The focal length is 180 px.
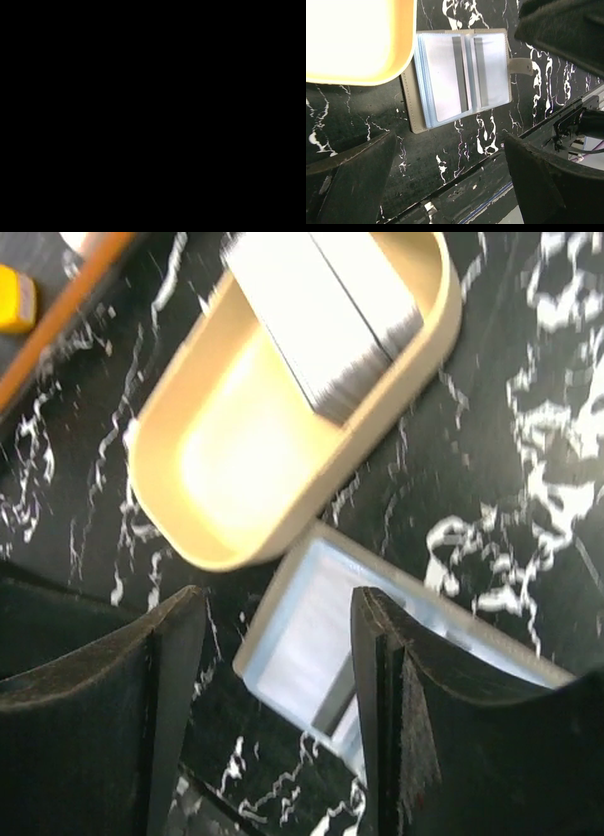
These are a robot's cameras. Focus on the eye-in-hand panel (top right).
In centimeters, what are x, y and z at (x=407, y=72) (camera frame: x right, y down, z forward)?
(-4.3, -4.0, 18.1)

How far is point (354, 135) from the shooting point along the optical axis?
0.551 feet

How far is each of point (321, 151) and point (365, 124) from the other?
0.04 meters

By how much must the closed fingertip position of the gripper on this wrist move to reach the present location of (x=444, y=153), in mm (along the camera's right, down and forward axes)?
(-7, 31, 78)

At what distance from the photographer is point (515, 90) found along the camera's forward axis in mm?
285

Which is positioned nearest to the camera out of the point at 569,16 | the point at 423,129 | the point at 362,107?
the point at 569,16

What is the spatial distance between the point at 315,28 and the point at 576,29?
0.584ft

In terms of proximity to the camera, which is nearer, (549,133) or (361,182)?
(361,182)

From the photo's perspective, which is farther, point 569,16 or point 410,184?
point 410,184

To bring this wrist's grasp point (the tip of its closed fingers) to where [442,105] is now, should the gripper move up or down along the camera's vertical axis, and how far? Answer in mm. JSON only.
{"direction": "up", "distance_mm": 27}

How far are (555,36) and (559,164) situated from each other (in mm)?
71

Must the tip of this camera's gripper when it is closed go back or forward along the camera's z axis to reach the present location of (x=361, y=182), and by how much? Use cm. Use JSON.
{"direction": "back", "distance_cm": 5.5}

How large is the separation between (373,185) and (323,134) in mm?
83

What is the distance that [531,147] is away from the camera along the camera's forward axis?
0.11 meters

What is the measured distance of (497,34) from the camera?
0.23 m

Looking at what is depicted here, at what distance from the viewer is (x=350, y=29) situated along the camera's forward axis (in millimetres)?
151

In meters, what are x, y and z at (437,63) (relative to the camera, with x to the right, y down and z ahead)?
(-0.014, -0.051, 0.187)

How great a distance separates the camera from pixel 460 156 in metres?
0.24

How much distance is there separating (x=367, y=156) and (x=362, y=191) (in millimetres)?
18

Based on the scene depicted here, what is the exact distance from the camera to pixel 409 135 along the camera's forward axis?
198 mm

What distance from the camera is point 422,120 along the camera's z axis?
19.7cm

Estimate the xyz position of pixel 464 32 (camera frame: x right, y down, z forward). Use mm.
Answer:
(15, -93, 210)

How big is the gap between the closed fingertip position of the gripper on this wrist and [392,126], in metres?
0.07

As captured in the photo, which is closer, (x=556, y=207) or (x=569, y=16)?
(x=556, y=207)

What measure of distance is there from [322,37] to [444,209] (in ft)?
0.76

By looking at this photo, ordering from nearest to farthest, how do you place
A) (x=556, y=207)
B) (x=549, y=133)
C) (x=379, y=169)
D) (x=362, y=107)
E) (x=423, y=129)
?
(x=556, y=207), (x=379, y=169), (x=362, y=107), (x=423, y=129), (x=549, y=133)

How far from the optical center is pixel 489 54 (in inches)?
9.09
